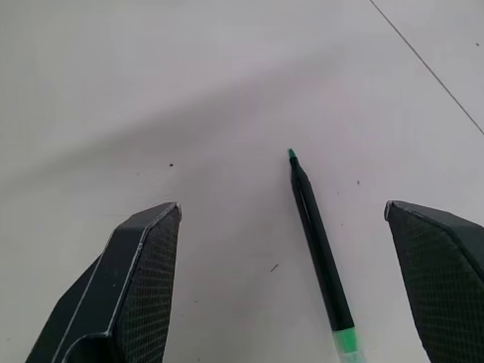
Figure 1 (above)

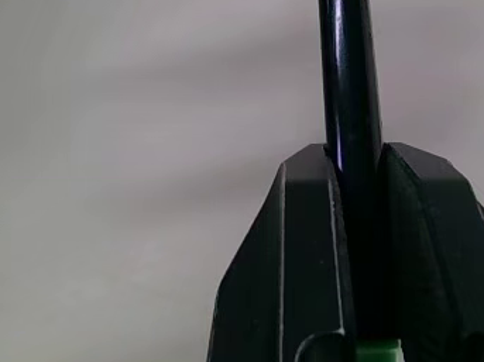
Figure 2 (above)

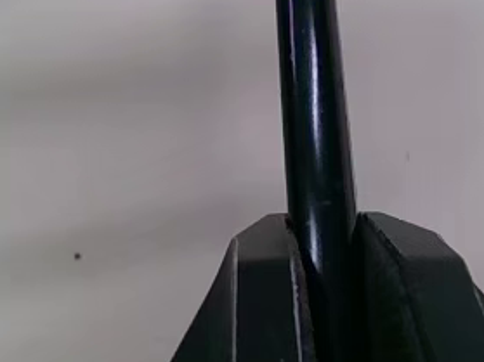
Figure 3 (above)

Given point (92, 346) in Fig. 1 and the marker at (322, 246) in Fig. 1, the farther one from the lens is the marker at (322, 246) in Fig. 1.
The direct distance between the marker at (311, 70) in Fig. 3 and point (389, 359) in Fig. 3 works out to 43mm.
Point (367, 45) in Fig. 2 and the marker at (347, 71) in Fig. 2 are 6mm apart.
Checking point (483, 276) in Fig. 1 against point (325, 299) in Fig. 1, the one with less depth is point (483, 276) in Fig. 1.
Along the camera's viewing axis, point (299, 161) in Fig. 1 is 216mm out.
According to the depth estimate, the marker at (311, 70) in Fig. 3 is 99mm from the camera.
